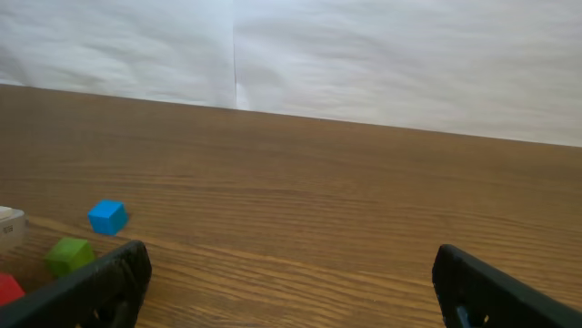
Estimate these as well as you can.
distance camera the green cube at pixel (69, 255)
Looks like 27.1 centimetres.

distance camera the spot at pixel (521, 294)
Looks like 6.7 centimetres.

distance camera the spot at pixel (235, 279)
Looks like 29.3 centimetres.

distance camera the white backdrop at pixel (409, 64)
Looks like 54.5 centimetres.

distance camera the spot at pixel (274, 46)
Looks like 57.2 centimetres.

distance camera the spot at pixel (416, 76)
Looks like 55.6 centimetres.

